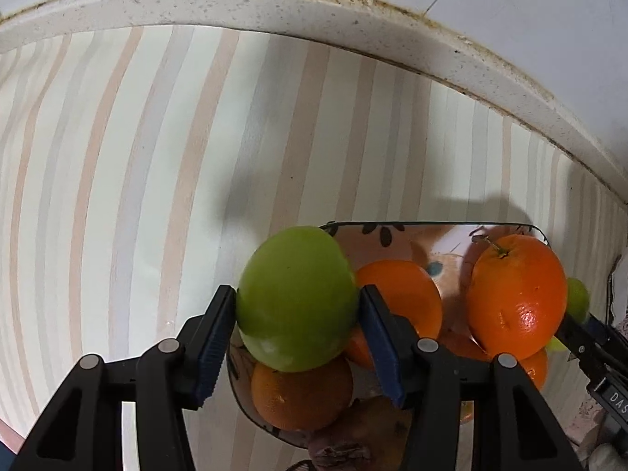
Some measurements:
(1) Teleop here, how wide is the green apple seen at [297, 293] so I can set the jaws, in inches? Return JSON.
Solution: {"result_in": 2}
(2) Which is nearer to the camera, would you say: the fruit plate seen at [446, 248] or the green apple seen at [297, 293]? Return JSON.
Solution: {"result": "green apple"}
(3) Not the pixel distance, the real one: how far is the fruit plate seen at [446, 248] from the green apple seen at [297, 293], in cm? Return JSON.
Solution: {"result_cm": 12}
